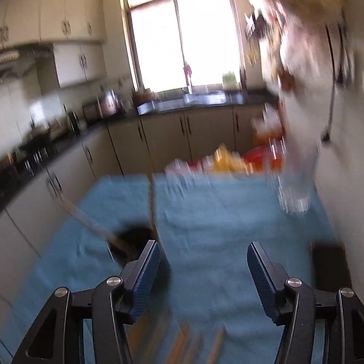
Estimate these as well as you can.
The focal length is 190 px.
What distance is the dark flat block at (x=328, y=263) from the camera at? approximately 9.3 inches
Say the depth of the spot at (x=190, y=206). approximately 18.4 inches
Is the spot at (x=156, y=200) at a shallower depth than the spot at (x=230, y=128)? yes
Guess how far the spot at (x=183, y=36) is from the lens. approximately 60.9 inches
What's nearer the camera in this picture, the spot at (x=205, y=125) or the spot at (x=88, y=283)? the spot at (x=88, y=283)
what is distance of the spot at (x=225, y=248) to the camera approximately 13.3 inches
What is the Euclidean distance between the dark flat block at (x=328, y=263) and the spot at (x=88, y=283)? approximately 18.2 inches
